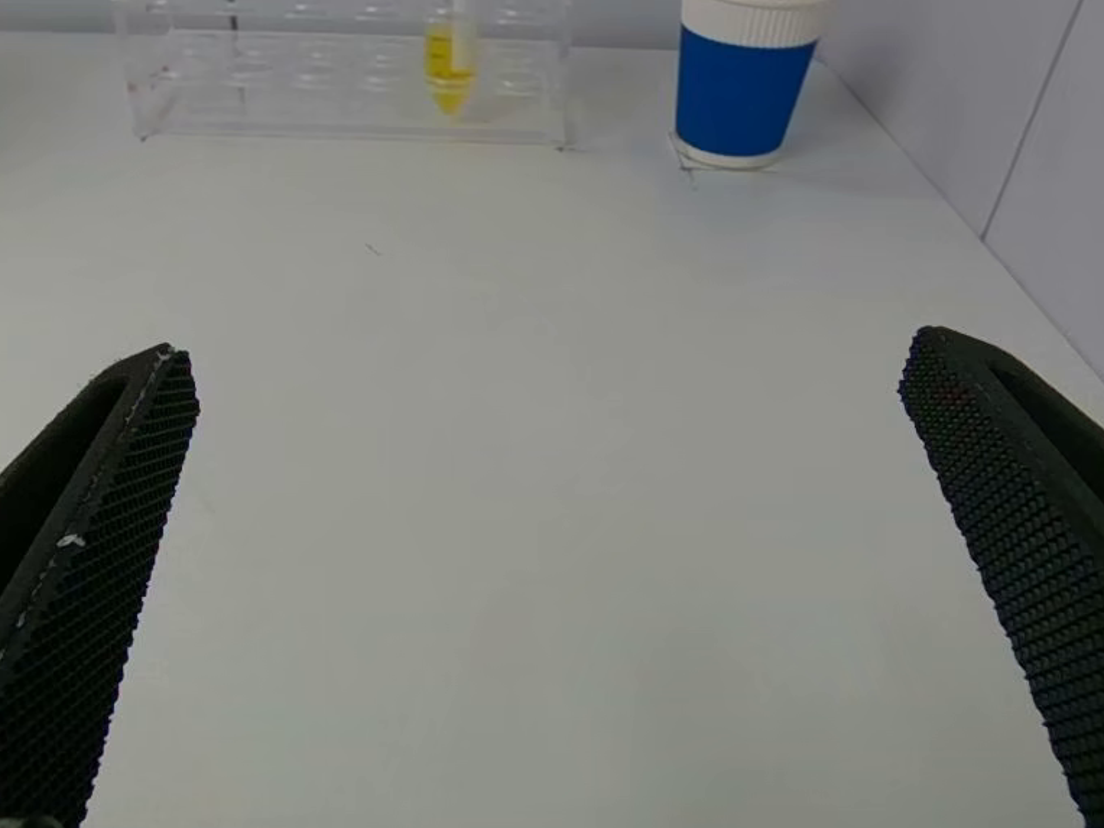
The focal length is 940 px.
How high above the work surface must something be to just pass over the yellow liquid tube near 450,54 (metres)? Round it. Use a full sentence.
Measured up from the work surface, the highest point of the yellow liquid tube near 450,54 is at 0.06 m.
